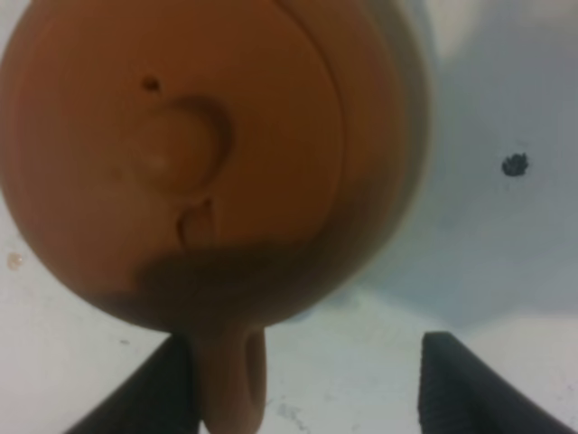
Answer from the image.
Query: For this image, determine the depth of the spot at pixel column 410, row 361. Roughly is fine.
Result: roughly 17cm
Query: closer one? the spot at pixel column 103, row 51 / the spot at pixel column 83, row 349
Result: the spot at pixel column 103, row 51
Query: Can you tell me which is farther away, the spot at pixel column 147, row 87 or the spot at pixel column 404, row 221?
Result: the spot at pixel column 404, row 221
